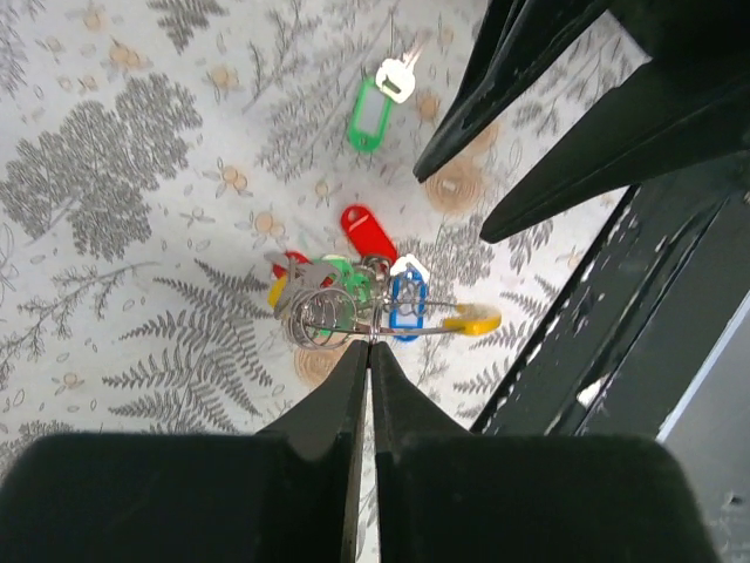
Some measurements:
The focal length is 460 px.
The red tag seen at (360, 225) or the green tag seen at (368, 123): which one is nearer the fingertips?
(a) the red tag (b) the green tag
a
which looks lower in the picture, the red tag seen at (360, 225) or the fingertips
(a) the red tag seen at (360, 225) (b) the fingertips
b
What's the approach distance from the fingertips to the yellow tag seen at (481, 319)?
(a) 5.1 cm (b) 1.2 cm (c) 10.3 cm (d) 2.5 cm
c
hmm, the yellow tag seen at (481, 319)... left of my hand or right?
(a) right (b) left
a
